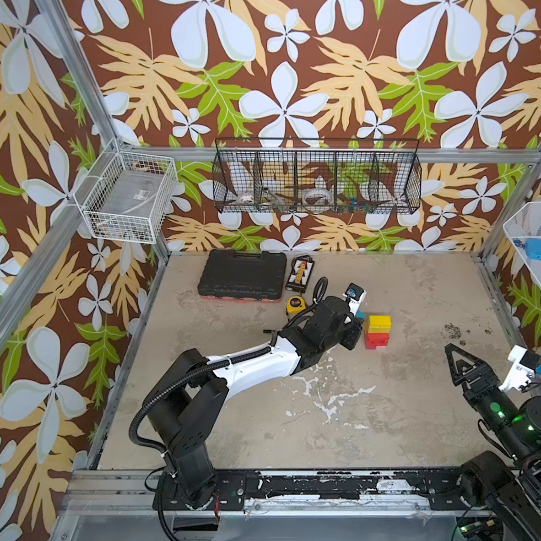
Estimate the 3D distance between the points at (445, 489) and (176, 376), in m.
0.654
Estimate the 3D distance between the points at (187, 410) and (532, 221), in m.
1.079
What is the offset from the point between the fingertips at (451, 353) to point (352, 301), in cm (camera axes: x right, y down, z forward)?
-18.8, -10.1, 7.6
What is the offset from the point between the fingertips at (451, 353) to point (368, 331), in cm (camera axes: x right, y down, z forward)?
-11.7, -0.7, 27.2
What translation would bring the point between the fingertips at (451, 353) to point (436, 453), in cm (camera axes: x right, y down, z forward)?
2.6, 27.2, 14.4
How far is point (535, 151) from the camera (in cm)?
95.4
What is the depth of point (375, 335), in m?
0.953
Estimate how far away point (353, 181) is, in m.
1.018
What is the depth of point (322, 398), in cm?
89.4
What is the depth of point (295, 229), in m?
1.188
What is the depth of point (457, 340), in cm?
100.7
